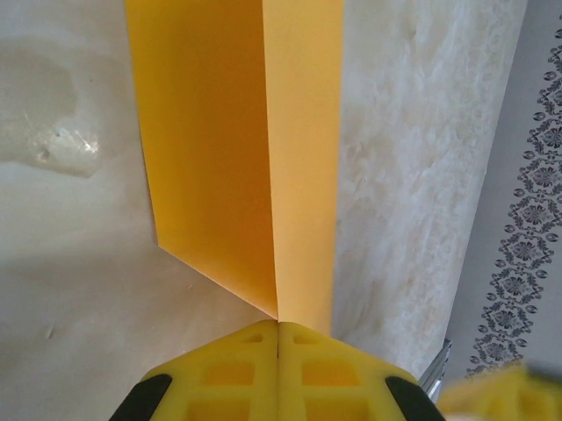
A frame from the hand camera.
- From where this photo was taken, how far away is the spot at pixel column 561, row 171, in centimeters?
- I'd estimate 50.1 centimeters.
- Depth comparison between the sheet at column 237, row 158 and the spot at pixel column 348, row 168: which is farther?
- Probably the spot at pixel column 348, row 168.
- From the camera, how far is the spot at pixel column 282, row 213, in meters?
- Somewhere near 0.081 meters.
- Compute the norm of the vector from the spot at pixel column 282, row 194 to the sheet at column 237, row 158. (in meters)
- Somewhere around 0.013 meters.
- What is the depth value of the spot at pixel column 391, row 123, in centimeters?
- Close to 21.3 centimeters.
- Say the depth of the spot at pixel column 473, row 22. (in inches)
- I'd say 11.9 inches.
